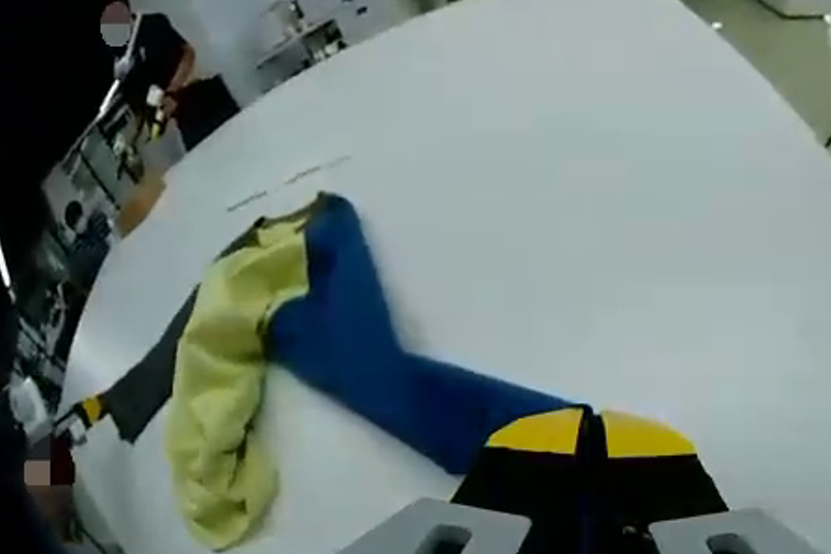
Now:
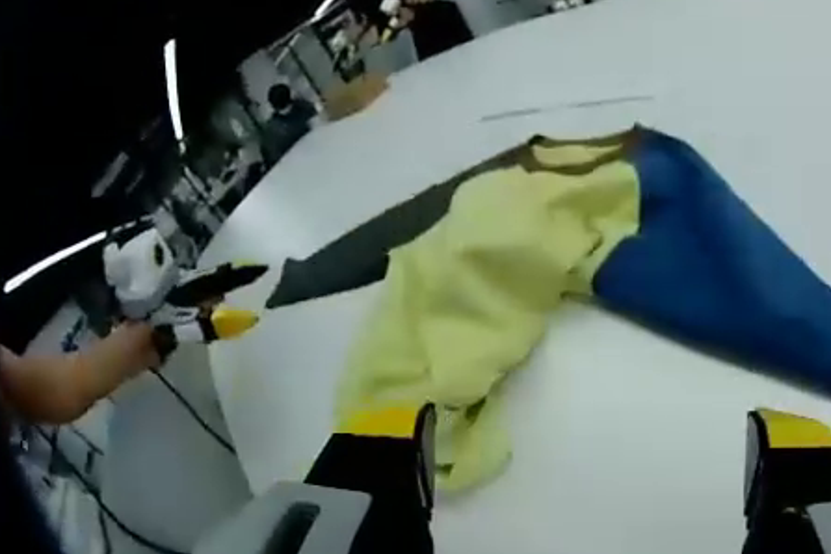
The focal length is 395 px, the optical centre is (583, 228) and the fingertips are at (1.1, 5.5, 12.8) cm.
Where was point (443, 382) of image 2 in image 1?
[213, 436]
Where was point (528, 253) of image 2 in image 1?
[229, 321]
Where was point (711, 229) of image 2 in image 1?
[358, 284]
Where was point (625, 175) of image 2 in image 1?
[296, 241]
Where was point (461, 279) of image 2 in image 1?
[197, 354]
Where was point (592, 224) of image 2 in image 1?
[275, 290]
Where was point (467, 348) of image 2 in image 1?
[219, 406]
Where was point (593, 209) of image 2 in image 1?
[276, 277]
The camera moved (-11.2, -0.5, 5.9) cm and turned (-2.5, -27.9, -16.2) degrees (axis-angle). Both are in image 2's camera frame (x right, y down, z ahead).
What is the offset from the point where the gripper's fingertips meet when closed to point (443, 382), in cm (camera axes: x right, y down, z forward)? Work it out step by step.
Match in image 1: (213, 436)
Lens distortion: too large to triangulate
Depth ≈ 19.6 cm
Right of the camera ≈ -7.7 cm
Down from the camera ≈ 8.5 cm
From the fingertips = (right, down, depth) − fingertips = (-7.7, 8.5, 19.6) − (1.1, 5.5, 12.8) = (-8.8, 3.0, 6.8) cm
Between the fingers? no
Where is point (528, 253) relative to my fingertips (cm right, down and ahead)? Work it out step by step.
Match in image 1: (229, 321)
Lens distortion: too large to triangulate
Depth ≈ 23.6 cm
Right of the camera = (x − centre x) × depth / focal length = (528 − 583) × 23.6 / 395 = -3.3 cm
Down from the camera = (y − centre y) × depth / focal length = (253 − 228) × 23.6 / 395 = 1.5 cm
From the fingertips = (right, down, depth) − fingertips = (-3.3, 1.5, 23.6) − (1.1, 5.5, 12.8) = (-4.4, -4.0, 10.8) cm
Between the fingers? no
